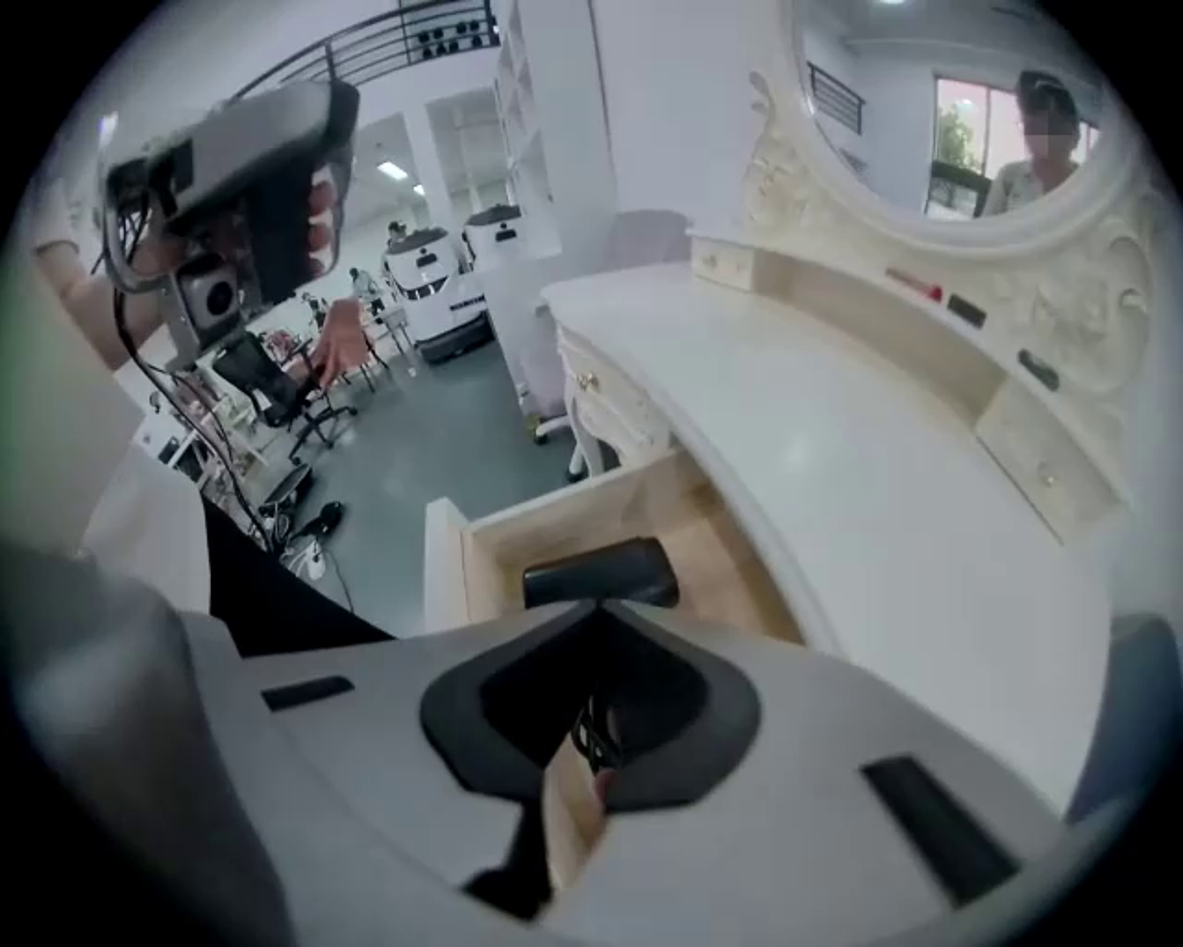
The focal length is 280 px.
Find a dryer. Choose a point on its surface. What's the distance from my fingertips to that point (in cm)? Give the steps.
Where the fingertips would meet: pixel (578, 600), depth ≈ 10.7 cm
Dryer: pixel (596, 572), depth ≈ 22.4 cm
Forward = object depth - fingertip depth = 22.4 - 10.7 = 11.7 cm
Right of the fingertips ≈ 0.8 cm
Down from the fingertips ≈ 3.3 cm
Straight-line distance = √(forward² + right² + down²) = √(11.7² + 0.8² + 3.3²) = 12.2 cm
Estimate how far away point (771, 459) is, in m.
0.211
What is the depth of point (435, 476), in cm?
130.3
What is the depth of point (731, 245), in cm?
37.9
